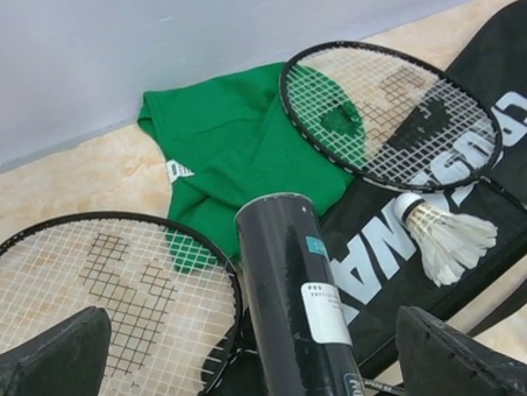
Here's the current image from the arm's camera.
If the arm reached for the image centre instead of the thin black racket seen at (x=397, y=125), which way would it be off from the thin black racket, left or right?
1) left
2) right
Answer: 1) left
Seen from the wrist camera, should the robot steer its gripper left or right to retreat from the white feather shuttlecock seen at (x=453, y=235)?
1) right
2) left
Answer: 2) left
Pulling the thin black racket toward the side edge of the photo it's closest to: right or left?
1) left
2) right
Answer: 2) right
